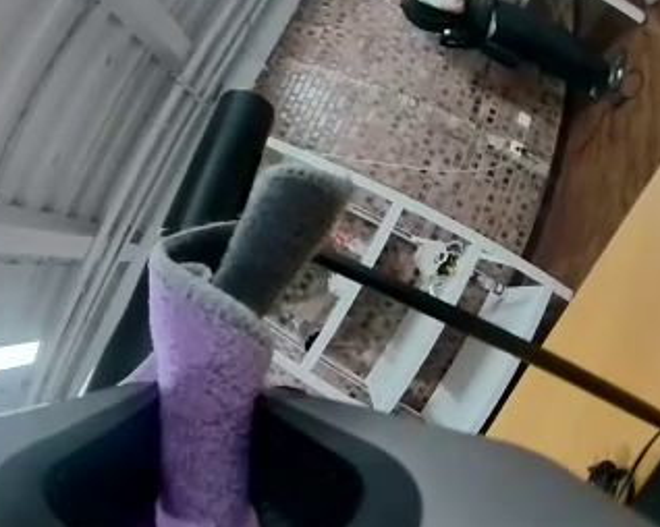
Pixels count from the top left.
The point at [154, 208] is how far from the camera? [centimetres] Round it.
228

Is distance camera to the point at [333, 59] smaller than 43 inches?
no

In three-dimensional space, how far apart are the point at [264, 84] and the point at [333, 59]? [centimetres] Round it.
58

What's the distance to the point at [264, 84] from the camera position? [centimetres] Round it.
225

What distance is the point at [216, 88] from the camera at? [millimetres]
2215

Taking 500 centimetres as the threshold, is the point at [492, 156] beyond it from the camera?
no

